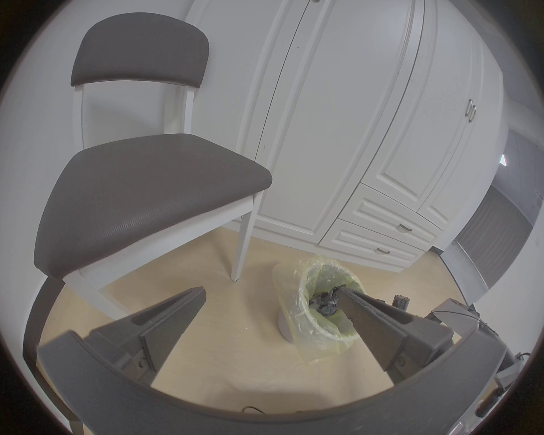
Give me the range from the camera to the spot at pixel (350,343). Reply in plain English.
It's roughly 24.3 centimetres from the lens.
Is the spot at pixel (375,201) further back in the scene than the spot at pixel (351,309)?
yes
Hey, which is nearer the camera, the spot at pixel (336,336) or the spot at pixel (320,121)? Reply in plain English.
The spot at pixel (336,336) is in front.
